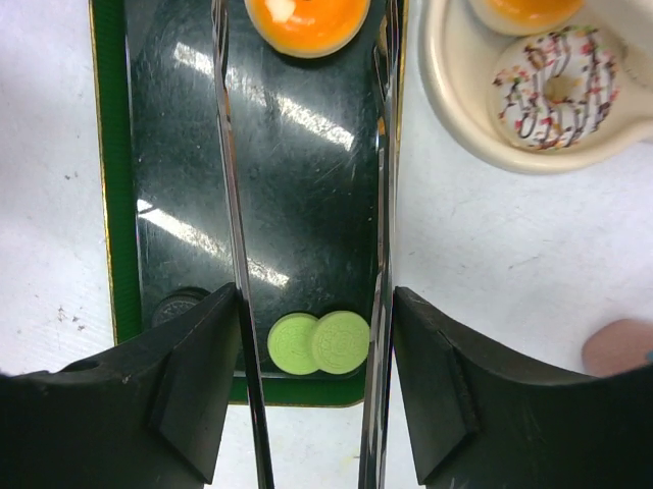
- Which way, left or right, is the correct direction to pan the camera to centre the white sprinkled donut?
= right
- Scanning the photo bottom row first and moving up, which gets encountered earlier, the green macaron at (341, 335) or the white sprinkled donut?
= the green macaron
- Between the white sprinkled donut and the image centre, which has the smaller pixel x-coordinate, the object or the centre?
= the centre
